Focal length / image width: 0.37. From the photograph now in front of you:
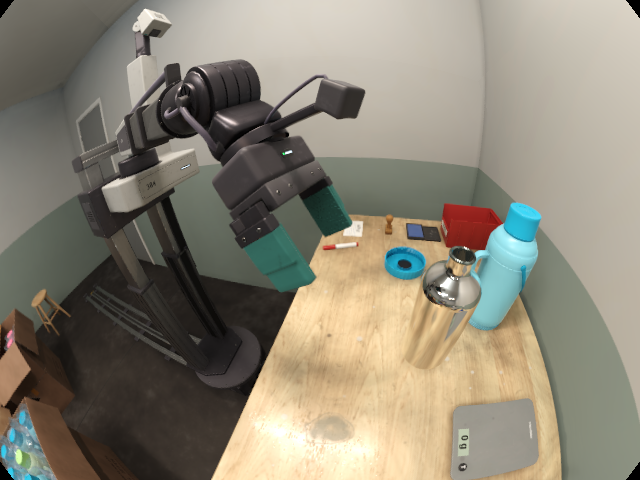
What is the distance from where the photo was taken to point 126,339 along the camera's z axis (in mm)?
1440

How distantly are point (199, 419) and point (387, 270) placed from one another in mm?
1391

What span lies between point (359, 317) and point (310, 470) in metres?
0.408

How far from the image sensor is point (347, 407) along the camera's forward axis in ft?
1.312

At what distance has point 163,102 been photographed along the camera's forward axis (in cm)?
20.5

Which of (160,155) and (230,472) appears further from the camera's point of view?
(160,155)

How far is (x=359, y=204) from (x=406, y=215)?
284 mm

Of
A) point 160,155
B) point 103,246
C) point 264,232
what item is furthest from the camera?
point 103,246

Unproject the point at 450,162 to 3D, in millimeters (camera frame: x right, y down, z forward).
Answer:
(689, -409, 1060)

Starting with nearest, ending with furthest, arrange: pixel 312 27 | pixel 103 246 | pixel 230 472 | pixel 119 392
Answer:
pixel 230 472 → pixel 312 27 → pixel 119 392 → pixel 103 246

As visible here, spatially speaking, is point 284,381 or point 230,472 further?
point 284,381

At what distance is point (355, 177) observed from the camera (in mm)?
1256

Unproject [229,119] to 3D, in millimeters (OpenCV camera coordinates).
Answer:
(-74, -99, 165)

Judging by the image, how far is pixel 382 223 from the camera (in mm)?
1018

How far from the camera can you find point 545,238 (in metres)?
0.474

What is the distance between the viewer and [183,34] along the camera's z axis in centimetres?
91.9

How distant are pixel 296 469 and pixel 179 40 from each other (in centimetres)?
206.8

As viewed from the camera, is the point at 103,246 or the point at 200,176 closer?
the point at 200,176

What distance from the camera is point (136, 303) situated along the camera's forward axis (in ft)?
5.964

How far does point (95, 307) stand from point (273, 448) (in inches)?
112.70

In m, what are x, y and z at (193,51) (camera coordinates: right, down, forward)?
(-0.802, -1.195, 0.991)

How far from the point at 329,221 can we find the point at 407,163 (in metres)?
1.049

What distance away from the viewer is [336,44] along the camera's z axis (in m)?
0.873
